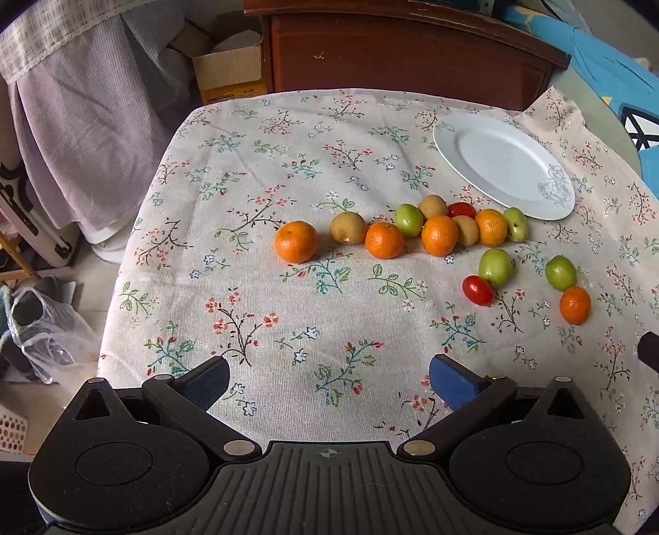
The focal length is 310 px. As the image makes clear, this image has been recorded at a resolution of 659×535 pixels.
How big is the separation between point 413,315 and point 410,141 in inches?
9.06

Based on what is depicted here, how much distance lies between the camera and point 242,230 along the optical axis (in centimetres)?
25.2

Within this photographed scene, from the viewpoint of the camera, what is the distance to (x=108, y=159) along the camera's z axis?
414 mm

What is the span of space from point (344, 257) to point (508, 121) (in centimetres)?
39.0

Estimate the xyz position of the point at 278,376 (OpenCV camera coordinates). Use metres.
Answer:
(-0.032, 0.058, 0.185)

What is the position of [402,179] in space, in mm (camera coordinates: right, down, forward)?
(72, -106, 290)

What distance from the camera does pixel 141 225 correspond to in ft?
0.813

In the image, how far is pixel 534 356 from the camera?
0.194m

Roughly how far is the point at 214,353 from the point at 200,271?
0.226ft

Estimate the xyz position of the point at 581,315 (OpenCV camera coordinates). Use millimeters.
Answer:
(213, 26, 195)

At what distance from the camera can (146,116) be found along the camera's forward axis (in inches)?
15.37

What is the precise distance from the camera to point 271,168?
0.976ft

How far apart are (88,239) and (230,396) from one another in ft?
2.262

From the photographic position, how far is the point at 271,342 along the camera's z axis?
0.655 ft

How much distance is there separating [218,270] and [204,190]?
103mm

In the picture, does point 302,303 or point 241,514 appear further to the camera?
point 302,303

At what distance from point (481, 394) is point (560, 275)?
0.694 feet

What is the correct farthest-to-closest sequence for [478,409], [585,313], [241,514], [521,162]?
1. [521,162]
2. [585,313]
3. [478,409]
4. [241,514]

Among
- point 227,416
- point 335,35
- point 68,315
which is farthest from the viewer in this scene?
point 68,315

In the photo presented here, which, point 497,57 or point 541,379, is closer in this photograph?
point 541,379

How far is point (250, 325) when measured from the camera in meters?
0.206

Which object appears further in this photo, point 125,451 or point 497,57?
point 497,57

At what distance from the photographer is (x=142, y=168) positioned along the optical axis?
0.468 m
